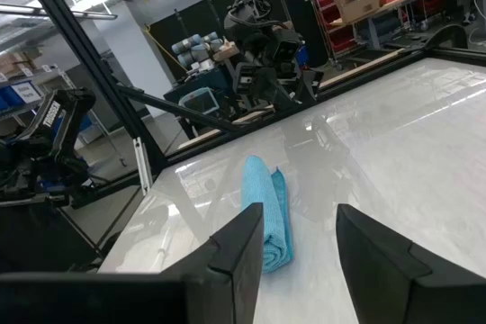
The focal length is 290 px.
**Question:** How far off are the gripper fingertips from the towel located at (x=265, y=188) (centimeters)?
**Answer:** 25.6

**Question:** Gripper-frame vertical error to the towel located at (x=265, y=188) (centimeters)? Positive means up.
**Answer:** -10.2

